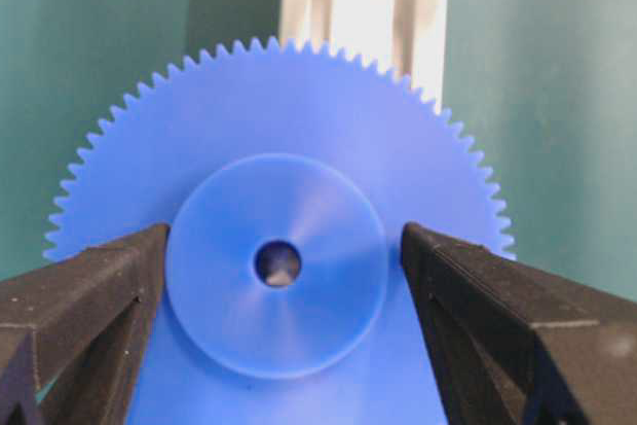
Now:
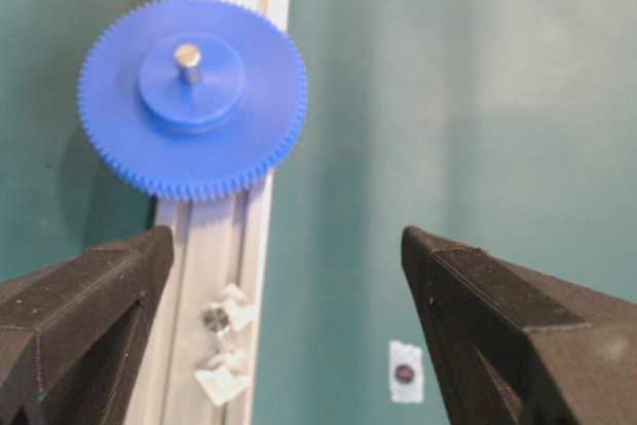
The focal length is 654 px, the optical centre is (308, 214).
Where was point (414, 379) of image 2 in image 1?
out of view
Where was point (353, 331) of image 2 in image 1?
out of view
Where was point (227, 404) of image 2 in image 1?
out of view
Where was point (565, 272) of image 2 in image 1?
out of view
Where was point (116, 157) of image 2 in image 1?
hidden
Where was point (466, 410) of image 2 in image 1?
on the gripper
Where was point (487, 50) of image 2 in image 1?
out of view
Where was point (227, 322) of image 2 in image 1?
out of view
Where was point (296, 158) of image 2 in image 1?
hidden
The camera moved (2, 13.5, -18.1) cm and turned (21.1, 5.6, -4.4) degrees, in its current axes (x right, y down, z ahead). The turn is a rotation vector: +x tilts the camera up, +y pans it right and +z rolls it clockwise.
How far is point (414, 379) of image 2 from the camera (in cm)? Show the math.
Same point in image 1: out of view, so can't triangulate
Depth: about 34.7 cm
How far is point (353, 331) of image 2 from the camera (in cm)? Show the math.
Same point in image 1: out of view, so can't triangulate
Depth: about 35.3 cm
